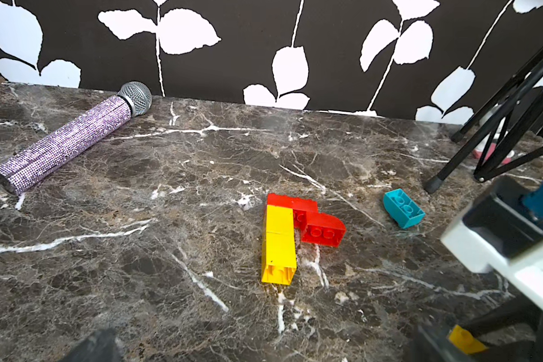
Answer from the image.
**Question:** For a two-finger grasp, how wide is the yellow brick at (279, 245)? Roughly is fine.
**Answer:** 4cm

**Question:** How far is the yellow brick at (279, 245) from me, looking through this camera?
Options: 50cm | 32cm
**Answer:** 32cm

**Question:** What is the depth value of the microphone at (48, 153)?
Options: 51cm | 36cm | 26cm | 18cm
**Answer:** 36cm

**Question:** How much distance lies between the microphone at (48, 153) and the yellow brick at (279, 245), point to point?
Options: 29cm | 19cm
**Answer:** 29cm

